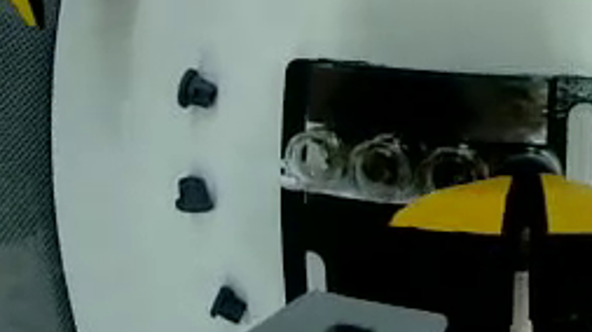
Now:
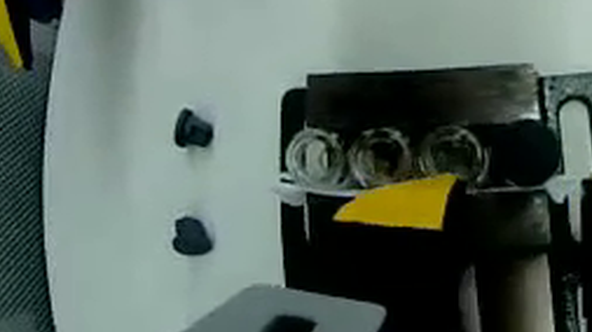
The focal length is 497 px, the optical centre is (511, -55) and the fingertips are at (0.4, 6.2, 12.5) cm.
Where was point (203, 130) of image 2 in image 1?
[206, 91]
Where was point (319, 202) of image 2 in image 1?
[323, 198]
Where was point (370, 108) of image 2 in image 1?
[373, 112]
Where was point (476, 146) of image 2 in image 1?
[478, 162]
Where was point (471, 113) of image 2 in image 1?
[476, 129]
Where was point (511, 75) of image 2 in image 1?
[521, 93]
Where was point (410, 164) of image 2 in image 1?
[410, 178]
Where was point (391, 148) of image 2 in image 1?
[392, 159]
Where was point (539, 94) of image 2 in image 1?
[549, 107]
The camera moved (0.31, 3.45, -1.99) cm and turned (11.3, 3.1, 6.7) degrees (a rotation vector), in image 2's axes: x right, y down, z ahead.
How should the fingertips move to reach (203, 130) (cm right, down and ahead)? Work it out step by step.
Match in image 1: (206, 91)
Lens distortion: large, but it mostly cancels out here
Corrected for the turn = (206, 91) rotated by (-11.3, -3.1, -6.7) degrees = (165, 256)
Disparity in y = 256 − 130 = 126 px
Pixels from centre = 256 − (-55) = 311 px
Depth = (focal length × move down − pixels from centre × move ahead) / disparity = (497 × 3.45 − 311 × (-1.99)) / 126 = (1714.65 − (-618.89)) / 126 = 2333.54 / 126 = 18.5 cm
Right of the camera ≈ -14.2 cm
Down from the camera ≈ 8.5 cm
Offset = (right, down, depth) − fingertips = (-14.2, 8.5, 18.5) − (0.4, 6.2, 12.5) = (-14.6, 2.3, 6.0) cm
Between the fingers? no
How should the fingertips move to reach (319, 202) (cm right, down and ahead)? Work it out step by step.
Match in image 1: (323, 198)
Lens distortion: large, but it mostly cancels out here
Corrected for the turn = (323, 198) rotated by (-11.3, -3.1, -6.7) degrees = (305, 372)
Disparity in y = 372 − 202 = 170 px
Pixels from centre = 372 − (-55) = 427 px
Depth = (focal length × move down − pixels from centre × move ahead) / disparity = (497 × 3.45 − 427 × (-1.99)) / 170 = (1714.65 − (-849.73)) / 170 = 2564.38 / 170 = 15.1 cm
Right of the camera ≈ -6.9 cm
Down from the camera ≈ 9.2 cm
Offset = (right, down, depth) − fingertips = (-6.9, 9.2, 15.1) − (0.4, 6.2, 12.5) = (-7.3, 3.0, 2.6) cm
Between the fingers? no
